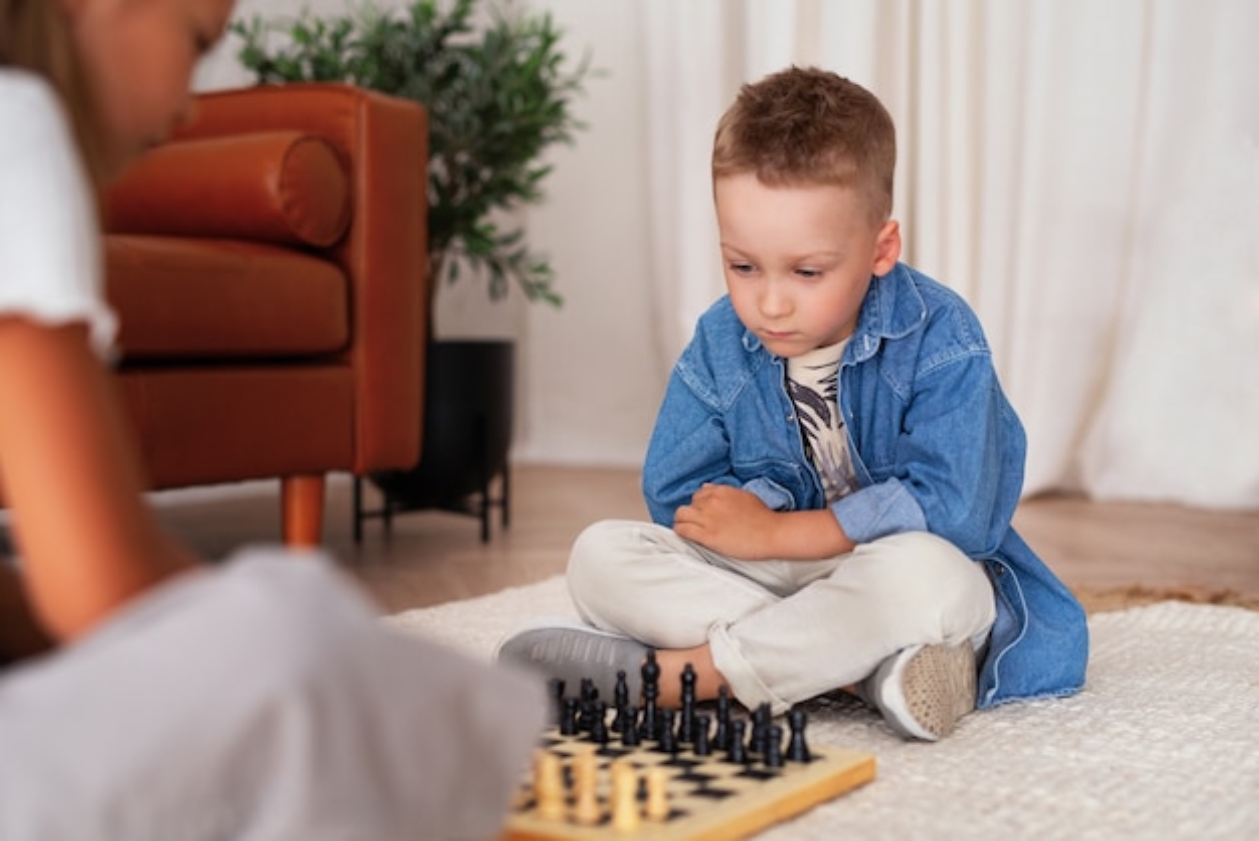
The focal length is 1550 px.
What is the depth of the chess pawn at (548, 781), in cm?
101.2
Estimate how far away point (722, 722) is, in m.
1.19
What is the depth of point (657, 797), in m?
0.99
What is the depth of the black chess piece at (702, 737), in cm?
117.7
